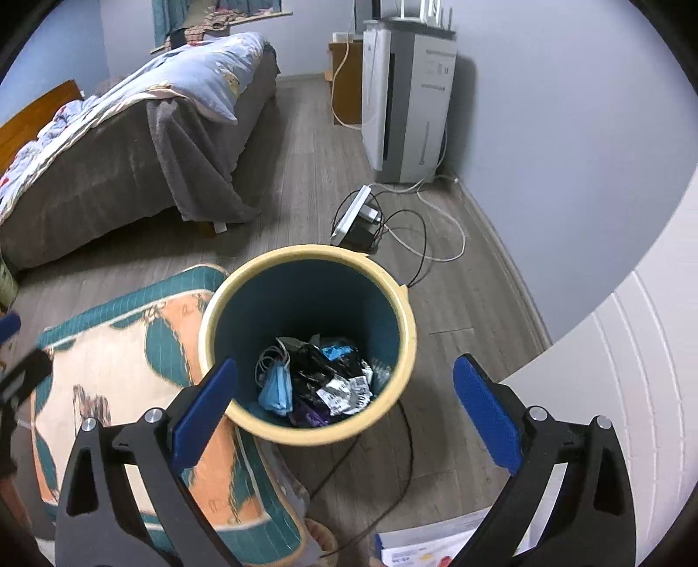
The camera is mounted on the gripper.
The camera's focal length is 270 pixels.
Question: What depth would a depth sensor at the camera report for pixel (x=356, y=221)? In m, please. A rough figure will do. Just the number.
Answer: 0.74

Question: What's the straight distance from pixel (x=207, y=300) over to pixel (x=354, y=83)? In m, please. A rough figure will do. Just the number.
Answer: 1.32

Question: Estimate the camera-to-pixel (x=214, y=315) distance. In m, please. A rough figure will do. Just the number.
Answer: 0.31

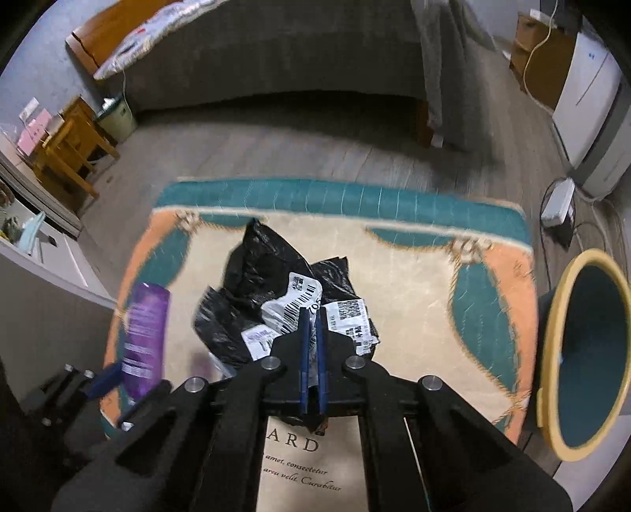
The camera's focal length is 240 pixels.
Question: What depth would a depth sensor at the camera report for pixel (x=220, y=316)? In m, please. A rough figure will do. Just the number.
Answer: 0.16

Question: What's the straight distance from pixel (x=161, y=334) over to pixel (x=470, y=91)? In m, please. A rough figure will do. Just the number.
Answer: 0.68

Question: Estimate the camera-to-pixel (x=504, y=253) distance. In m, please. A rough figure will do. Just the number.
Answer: 0.19

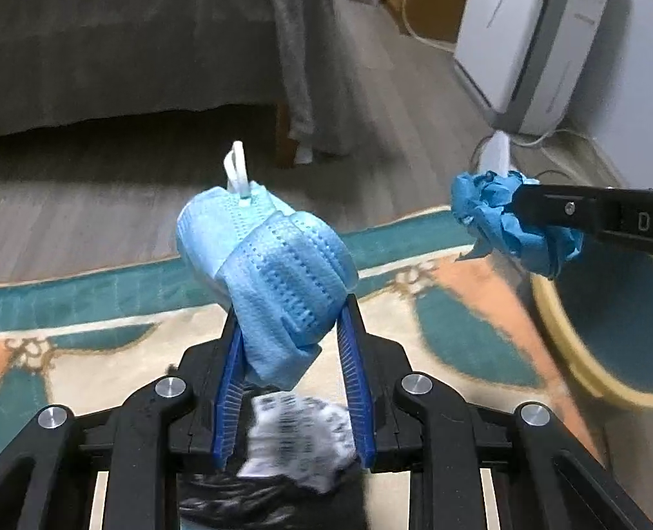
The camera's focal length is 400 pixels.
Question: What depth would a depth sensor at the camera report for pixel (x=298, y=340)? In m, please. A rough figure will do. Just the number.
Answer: 0.11

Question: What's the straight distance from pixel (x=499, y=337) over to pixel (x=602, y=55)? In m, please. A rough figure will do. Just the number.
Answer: 0.99

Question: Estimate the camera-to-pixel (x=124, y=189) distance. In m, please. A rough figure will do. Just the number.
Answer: 0.68

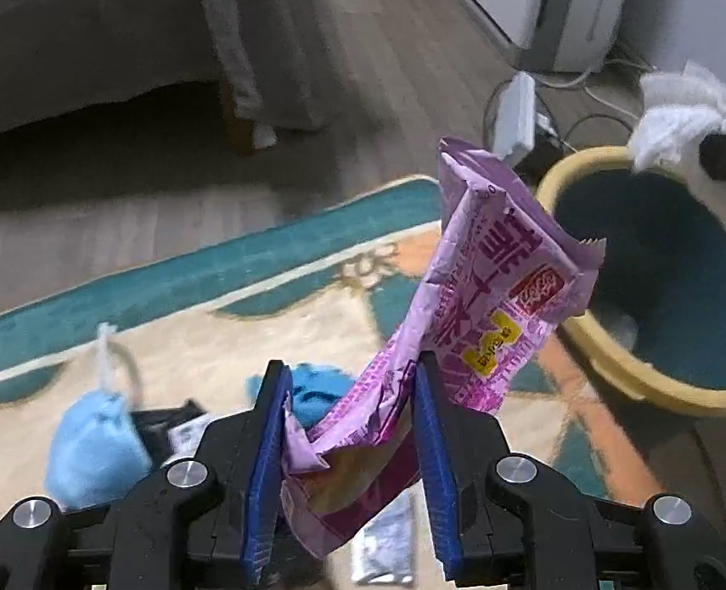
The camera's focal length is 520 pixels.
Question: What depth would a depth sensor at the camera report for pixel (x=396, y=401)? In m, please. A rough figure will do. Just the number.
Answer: 0.11

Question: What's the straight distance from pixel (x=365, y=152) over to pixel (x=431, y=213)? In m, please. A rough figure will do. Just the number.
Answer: 0.44

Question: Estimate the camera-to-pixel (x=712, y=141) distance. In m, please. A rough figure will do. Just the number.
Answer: 0.16

